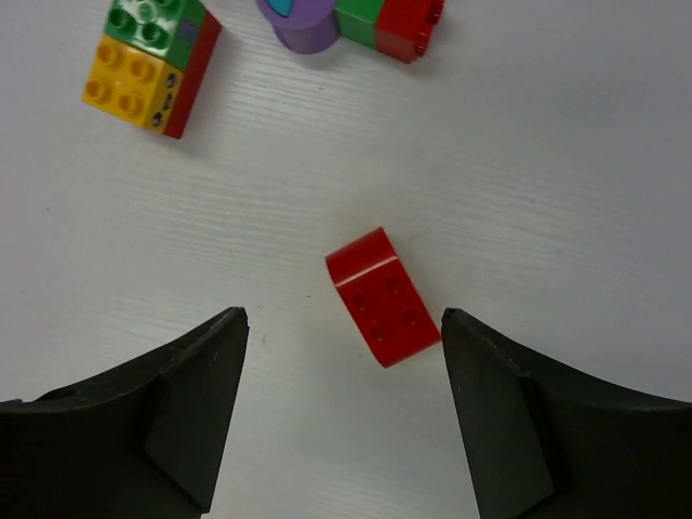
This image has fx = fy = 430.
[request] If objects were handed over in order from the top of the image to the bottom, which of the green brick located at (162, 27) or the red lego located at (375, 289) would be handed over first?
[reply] the green brick
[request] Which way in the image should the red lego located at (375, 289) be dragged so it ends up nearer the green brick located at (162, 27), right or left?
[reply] left
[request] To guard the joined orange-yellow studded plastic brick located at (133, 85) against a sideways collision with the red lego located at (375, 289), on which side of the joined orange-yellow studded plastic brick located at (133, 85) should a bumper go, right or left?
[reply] right
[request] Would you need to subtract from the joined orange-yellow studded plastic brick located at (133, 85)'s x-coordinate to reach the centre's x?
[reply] no
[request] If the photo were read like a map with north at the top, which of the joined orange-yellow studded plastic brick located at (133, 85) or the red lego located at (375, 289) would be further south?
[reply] the red lego
